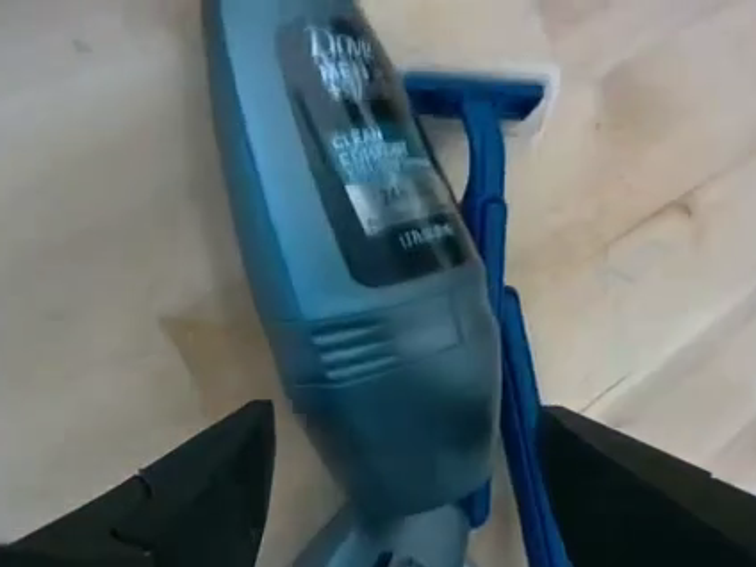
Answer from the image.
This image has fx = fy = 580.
> For this frame, decide whether the end effector is aligned with the grey-silver tube near x=359, y=268 to within 1.8 centimetres. Return a boolean.
false
